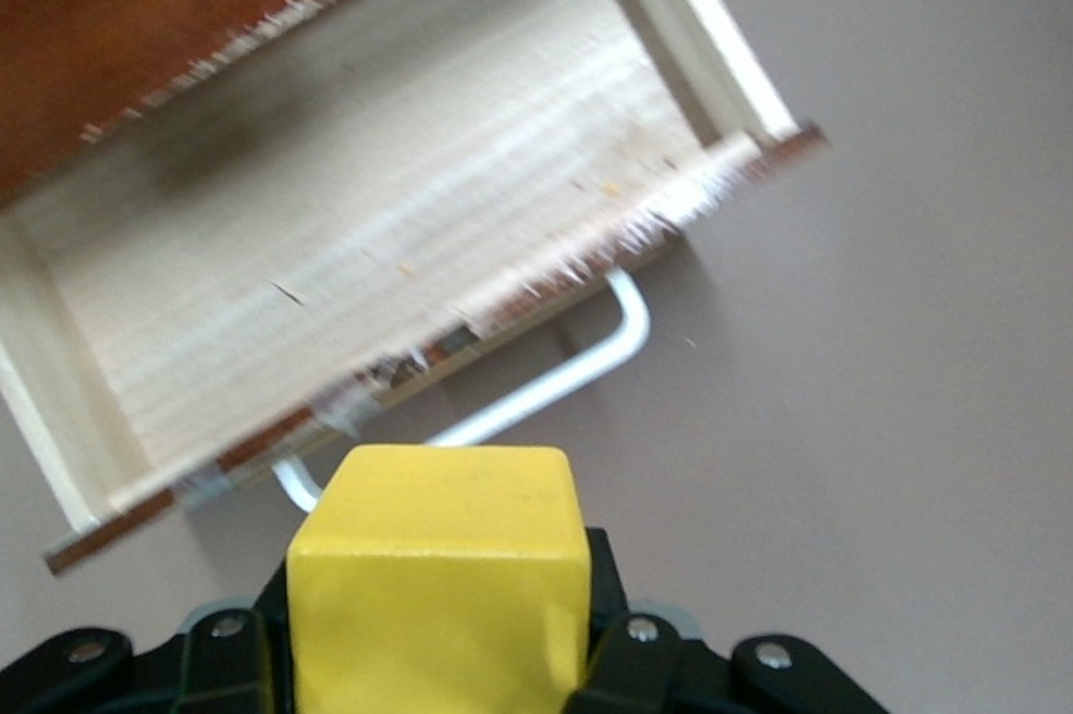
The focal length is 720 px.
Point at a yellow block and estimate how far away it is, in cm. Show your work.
Location: (441, 563)
Opposite edges: (289, 596), (589, 596)
Apparent size = 589 - 289 = 300 px
True size ≈ 4.7 cm
Depth = focal length * true size / apparent size = 720 * 4.7 / 300 = 11.3 cm
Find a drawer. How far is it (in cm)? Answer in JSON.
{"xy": [343, 215], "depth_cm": 32.7}
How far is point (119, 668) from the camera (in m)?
0.108
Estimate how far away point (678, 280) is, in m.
0.434
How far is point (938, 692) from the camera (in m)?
0.407
